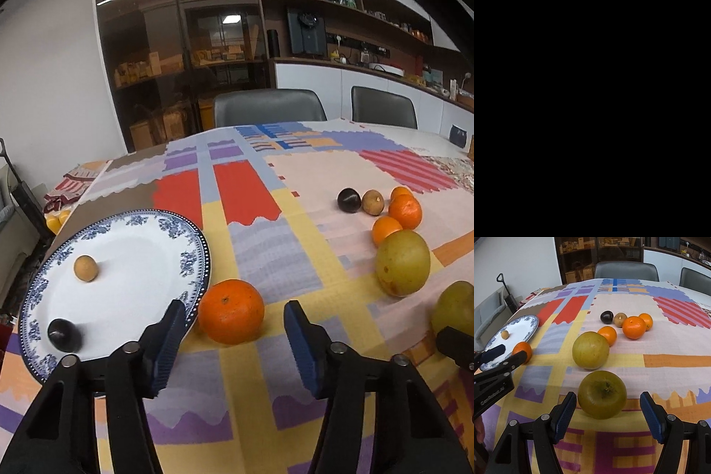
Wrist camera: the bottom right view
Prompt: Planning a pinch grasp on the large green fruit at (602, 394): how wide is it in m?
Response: 0.045 m.

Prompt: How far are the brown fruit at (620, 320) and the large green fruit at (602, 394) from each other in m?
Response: 0.155 m.

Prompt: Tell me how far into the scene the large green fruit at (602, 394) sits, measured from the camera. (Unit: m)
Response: 0.098 m.

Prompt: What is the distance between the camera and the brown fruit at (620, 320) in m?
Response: 0.209 m.

